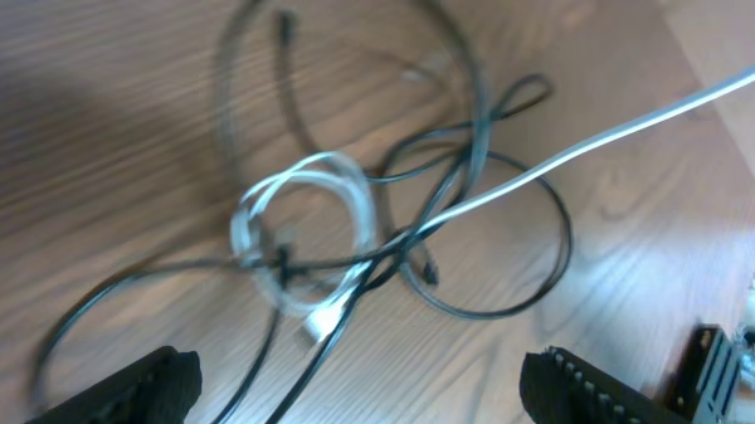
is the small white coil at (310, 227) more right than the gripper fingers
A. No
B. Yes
A
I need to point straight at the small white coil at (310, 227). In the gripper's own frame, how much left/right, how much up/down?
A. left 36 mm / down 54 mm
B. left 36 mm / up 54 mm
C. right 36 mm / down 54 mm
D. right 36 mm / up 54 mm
A
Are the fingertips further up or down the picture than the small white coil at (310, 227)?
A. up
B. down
B
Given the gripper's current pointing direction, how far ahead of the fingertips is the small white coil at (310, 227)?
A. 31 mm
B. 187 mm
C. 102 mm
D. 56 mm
B
